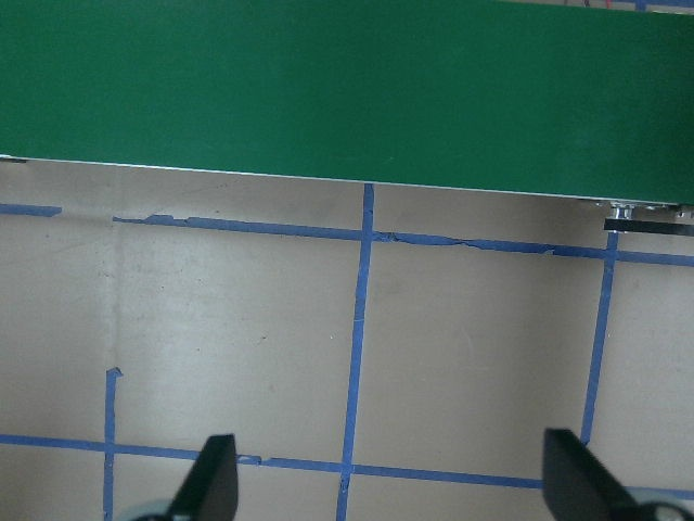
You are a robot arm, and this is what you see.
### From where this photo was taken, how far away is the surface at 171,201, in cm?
Approximately 49.9 centimetres.

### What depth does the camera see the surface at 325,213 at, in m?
Approximately 0.497 metres.

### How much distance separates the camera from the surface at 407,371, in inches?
20.2 inches or so.

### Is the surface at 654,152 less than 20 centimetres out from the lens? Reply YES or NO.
NO

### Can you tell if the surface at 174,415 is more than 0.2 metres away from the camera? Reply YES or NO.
YES

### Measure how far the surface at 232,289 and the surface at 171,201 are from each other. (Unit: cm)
It comes to 10.6 centimetres.

